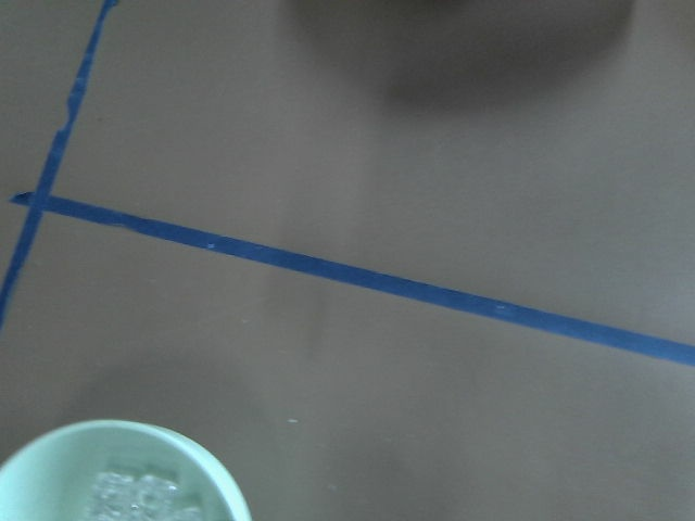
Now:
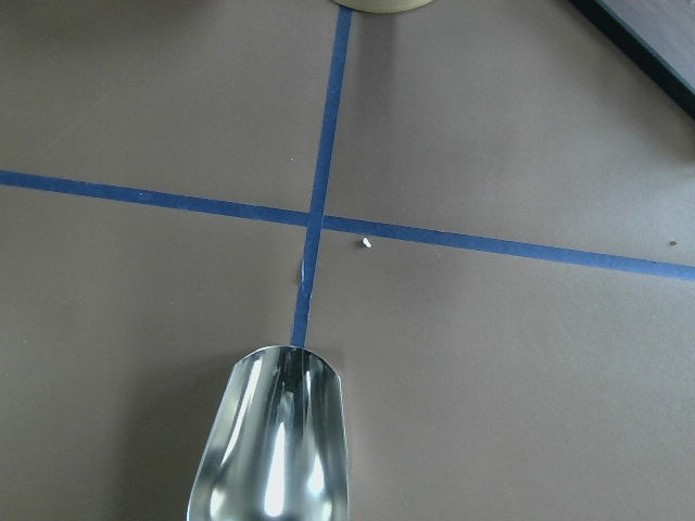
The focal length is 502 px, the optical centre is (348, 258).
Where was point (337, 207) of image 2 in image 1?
out of view
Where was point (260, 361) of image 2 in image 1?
out of view
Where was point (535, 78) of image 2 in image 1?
out of view
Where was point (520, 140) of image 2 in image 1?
out of view
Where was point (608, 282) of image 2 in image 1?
out of view
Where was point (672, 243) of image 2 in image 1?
out of view
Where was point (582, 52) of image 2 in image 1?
out of view
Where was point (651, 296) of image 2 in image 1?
out of view
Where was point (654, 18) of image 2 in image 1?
out of view
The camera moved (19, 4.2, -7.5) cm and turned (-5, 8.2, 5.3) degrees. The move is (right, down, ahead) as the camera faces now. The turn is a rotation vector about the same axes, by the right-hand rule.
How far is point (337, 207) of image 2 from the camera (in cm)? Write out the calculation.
Same point in image 1: out of view, so can't triangulate
Depth ≈ 35.6 cm
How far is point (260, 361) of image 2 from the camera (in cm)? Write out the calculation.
Same point in image 1: out of view, so can't triangulate
Depth ≈ 33.6 cm
